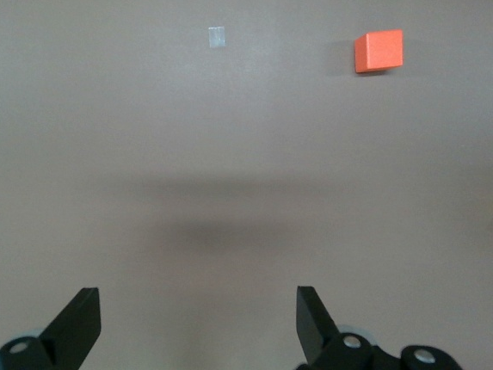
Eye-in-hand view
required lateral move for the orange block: right
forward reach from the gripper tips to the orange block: 12.3 inches
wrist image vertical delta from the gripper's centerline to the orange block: up: 7.8 inches
